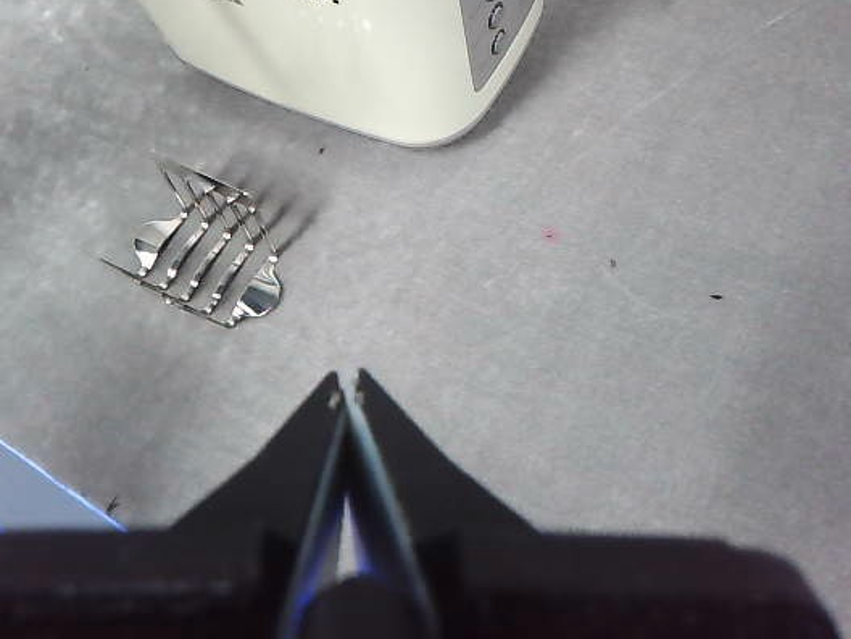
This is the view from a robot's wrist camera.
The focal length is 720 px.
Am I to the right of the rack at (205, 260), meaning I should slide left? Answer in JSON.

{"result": true}

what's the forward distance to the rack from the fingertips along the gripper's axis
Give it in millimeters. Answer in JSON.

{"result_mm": 324}

